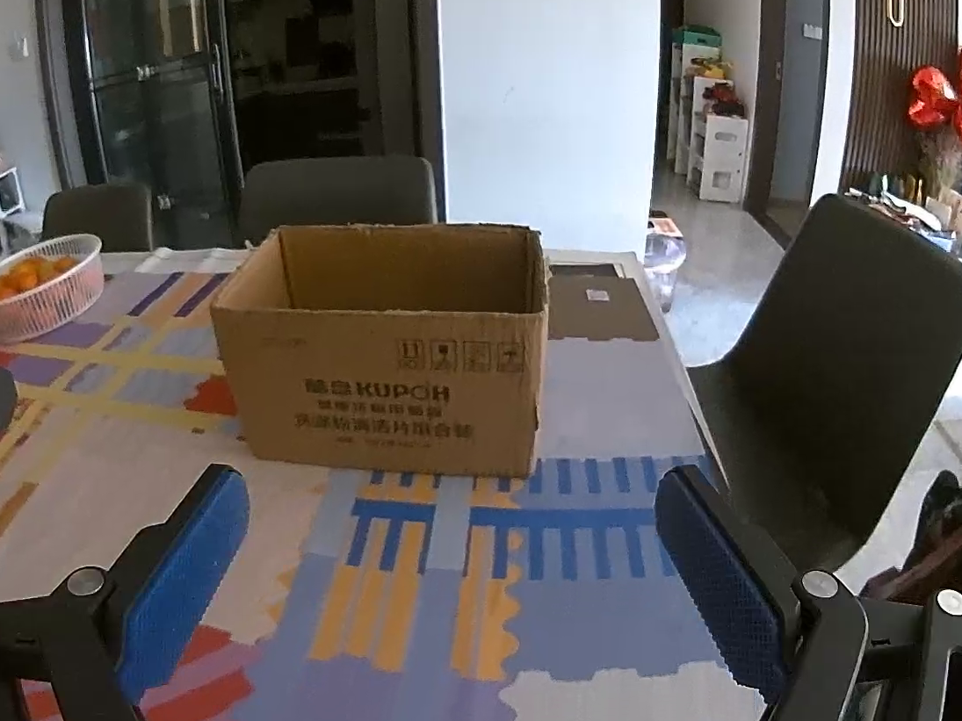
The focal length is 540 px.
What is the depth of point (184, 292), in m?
0.724
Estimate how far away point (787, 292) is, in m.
0.738
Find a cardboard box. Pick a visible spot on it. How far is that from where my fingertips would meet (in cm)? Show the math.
Where the fingertips would meet: pixel (456, 461), depth ≈ 12.9 cm
Cardboard box: pixel (368, 347), depth ≈ 35.0 cm
Ahead = object depth − fingertip depth = 35.0 − 12.9 = 22.1 cm
Right of the fingertips ≈ -5.6 cm
Down from the fingertips ≈ -1.4 cm
Total distance = √(ahead² + right² + down²) = √(22.1² + (-5.6)² + (-1.4)²) = 22.8 cm
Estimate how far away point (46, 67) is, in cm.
149.3
